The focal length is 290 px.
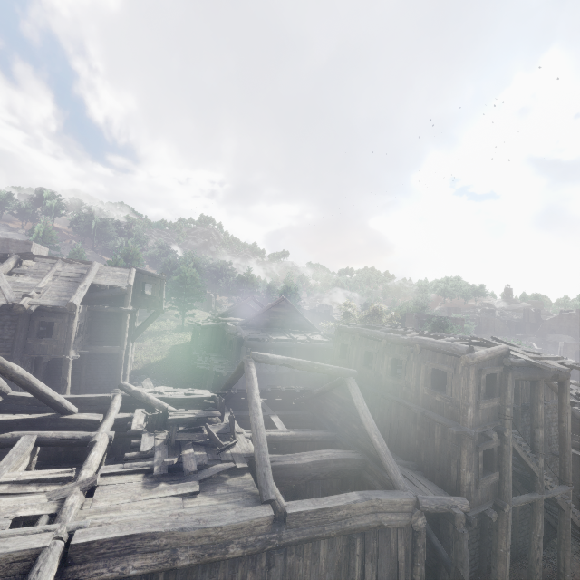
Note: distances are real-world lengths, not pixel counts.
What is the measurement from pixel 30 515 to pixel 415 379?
13.2 metres

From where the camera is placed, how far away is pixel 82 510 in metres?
6.77

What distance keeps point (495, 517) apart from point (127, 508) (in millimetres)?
12155

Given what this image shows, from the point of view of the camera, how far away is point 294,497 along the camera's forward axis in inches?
628

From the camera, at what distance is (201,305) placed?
72.3 m

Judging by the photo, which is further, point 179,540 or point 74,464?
point 74,464

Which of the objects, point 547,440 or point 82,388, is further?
point 82,388

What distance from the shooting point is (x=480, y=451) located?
10.9 m

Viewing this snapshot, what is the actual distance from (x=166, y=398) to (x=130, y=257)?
3386cm

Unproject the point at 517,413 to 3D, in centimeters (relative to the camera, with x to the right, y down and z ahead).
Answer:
(1195, 651, 1527)

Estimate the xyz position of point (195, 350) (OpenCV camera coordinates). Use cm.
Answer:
(-961, 612, 2944)

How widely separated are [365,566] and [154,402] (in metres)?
9.85

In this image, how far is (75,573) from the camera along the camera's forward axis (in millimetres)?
5652

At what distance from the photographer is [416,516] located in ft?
28.9

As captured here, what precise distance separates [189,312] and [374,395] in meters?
50.3

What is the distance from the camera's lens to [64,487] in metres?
7.38

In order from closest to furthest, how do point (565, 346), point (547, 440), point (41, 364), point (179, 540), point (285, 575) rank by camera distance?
1. point (179, 540)
2. point (285, 575)
3. point (547, 440)
4. point (41, 364)
5. point (565, 346)

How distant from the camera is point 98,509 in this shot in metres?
6.85

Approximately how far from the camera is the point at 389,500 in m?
8.65

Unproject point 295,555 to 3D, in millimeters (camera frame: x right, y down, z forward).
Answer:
(152, 6859, 7504)

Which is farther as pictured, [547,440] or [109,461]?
[547,440]

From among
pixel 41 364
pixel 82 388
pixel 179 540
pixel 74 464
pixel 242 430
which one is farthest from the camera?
pixel 82 388

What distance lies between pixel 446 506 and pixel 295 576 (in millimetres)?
5258
